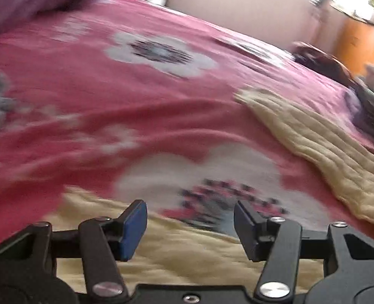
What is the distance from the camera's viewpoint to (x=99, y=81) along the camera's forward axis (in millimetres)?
362

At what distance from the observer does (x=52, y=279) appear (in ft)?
0.200

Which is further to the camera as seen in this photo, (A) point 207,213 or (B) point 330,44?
(B) point 330,44

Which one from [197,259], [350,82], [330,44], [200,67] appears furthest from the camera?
[330,44]

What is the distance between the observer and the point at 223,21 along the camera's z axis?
10.319 ft

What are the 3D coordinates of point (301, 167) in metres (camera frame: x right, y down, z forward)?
(0.147, 0.021, 0.344)

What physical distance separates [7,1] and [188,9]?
10.433 ft

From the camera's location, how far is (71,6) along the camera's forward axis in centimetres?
57.0

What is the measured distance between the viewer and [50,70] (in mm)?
348

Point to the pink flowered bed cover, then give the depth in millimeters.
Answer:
(98, 109), 305 millimeters

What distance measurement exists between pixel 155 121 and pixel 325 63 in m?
0.954

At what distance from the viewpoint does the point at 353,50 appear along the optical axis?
2635 mm

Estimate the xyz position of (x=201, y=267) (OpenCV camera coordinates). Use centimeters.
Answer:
(1.1, 8.3, 19.0)

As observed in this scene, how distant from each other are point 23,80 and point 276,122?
1.127 feet

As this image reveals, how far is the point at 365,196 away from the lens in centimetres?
31.5

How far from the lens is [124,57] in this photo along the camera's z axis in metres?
0.462

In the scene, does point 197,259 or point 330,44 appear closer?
point 197,259

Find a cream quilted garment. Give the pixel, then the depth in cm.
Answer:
(360, 173), 35.5 cm

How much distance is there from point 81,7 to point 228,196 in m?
0.591
